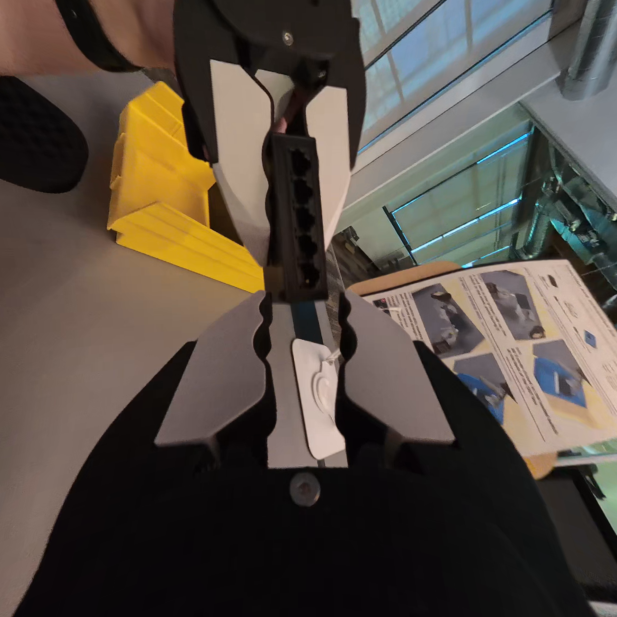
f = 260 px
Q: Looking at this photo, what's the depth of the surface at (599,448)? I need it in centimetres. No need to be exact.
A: 285 centimetres
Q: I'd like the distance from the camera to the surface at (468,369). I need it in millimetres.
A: 398 millimetres
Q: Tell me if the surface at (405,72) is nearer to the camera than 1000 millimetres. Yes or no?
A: No
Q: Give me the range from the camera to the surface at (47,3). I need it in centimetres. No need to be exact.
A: 18 centimetres
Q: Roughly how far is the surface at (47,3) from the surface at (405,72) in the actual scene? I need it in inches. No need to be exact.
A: 135 inches
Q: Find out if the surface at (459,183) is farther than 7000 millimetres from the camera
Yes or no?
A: No
